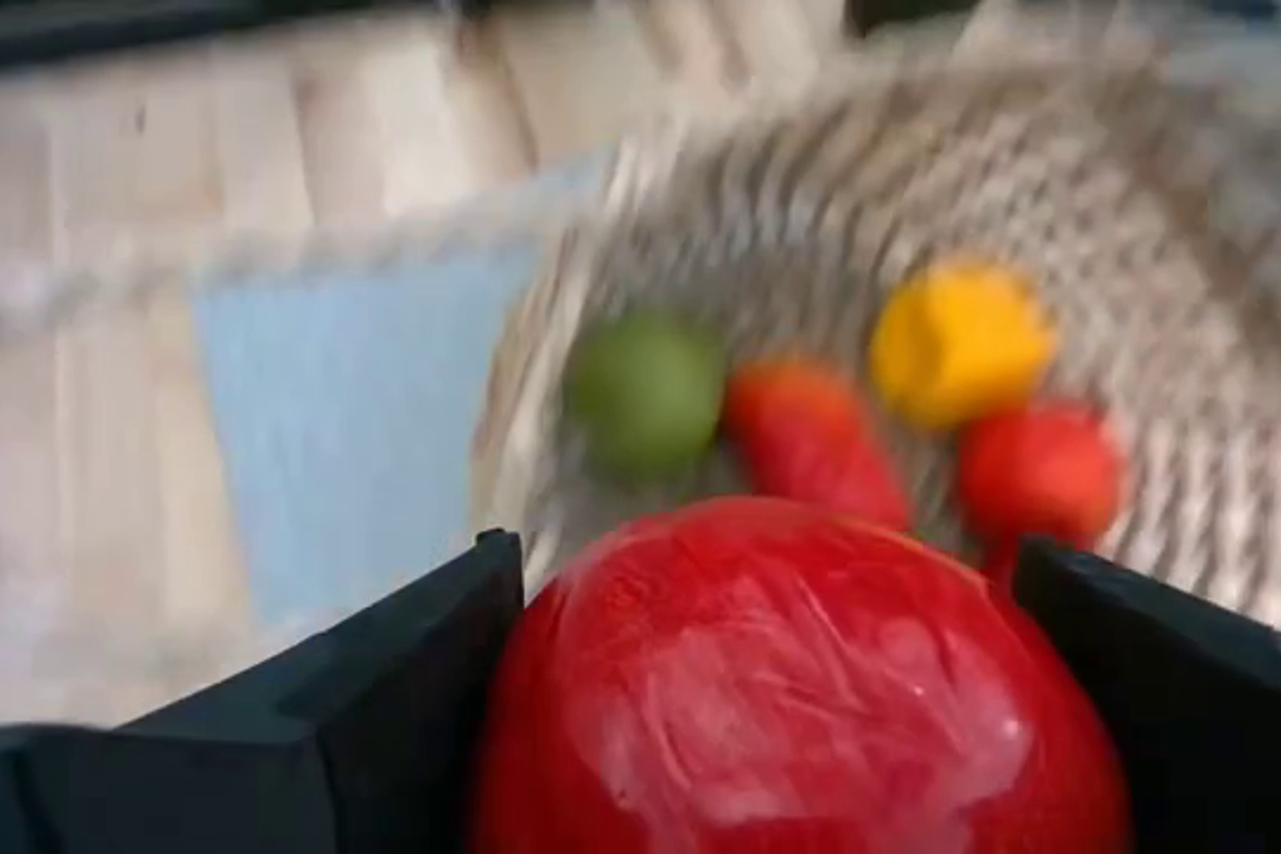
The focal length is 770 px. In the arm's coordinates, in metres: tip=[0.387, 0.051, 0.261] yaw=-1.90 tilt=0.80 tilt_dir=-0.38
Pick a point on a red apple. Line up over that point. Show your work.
Red apple: at (798, 689)
Where the gripper would land: (785, 562)
Error right in the picture ≈ -0.004 m
Error up in the picture ≈ -0.020 m
Picture right, in the arm's axes = (cos(yaw), sin(yaw)) = (cos(-1.90), sin(-1.90)) = (-0.323, -0.946)
Picture up, in the arm's axes = (-sin(yaw), cos(yaw)) = (0.946, -0.323)
Move = error right × picture right + error up × picture up = -0.004 × (-0.323, -0.946) + (-0.020) × (0.946, -0.323) = (-0.018, 0.010) m
New position = tip + move = (0.387, 0.051) + (-0.018, 0.010) = (0.369, 0.061) m
Distance to move = √((-0.018)² + 0.010²) = 0.021 m
Lined up already (within 0.02 m)? 0.021 ≥ 0.02, so no
